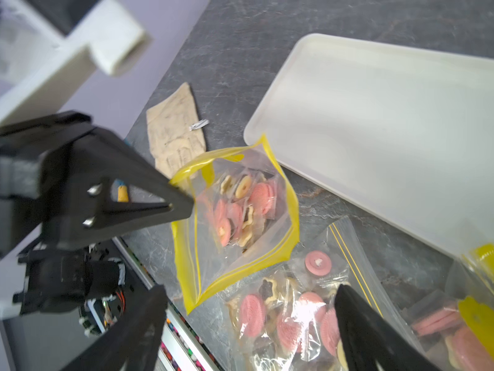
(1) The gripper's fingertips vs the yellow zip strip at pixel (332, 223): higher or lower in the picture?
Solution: lower
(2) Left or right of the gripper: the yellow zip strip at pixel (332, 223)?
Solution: right
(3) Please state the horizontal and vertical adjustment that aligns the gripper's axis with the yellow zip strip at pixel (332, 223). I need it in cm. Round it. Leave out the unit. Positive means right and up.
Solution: [+11, -9]
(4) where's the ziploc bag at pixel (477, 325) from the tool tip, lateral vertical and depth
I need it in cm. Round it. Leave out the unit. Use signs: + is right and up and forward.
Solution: [+19, -10, +5]
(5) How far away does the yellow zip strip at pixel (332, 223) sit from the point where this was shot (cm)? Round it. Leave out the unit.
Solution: 29
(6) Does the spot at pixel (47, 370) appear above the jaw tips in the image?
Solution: no
